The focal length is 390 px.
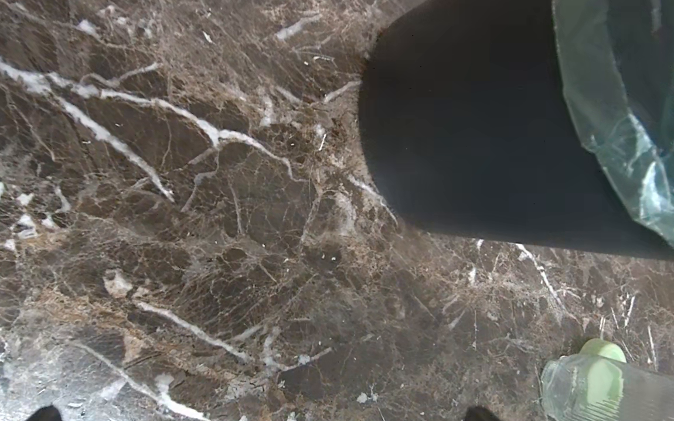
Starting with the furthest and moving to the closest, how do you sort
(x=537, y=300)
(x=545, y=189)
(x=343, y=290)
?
(x=537, y=300) > (x=343, y=290) > (x=545, y=189)

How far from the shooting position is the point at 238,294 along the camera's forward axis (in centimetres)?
24.9

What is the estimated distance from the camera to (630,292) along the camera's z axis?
563mm

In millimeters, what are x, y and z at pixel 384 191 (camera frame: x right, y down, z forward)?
(33, -14, 315)

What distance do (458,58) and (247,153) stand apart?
5.24 inches

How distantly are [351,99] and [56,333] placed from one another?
0.241 metres

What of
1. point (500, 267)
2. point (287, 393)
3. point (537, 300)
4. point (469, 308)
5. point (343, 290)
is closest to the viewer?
point (287, 393)

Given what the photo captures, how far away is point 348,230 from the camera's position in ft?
0.991

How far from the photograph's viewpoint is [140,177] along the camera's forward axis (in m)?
0.211

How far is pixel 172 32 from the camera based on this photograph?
221 millimetres

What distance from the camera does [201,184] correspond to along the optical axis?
23.3cm

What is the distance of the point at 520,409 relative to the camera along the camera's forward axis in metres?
0.433

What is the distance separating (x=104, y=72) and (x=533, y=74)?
8.59 inches

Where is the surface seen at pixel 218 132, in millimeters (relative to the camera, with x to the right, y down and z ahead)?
(-76, -46, 239)

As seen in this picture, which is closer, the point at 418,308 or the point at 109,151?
the point at 109,151

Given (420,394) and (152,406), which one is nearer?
(152,406)

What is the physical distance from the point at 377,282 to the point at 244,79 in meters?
0.174

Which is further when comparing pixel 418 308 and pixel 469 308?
pixel 469 308

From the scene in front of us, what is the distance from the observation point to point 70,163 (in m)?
0.189

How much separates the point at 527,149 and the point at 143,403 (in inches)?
9.68

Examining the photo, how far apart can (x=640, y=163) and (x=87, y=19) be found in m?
0.263

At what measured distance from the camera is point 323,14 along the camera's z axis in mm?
286

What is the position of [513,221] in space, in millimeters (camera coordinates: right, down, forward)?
(100, 6, 257)
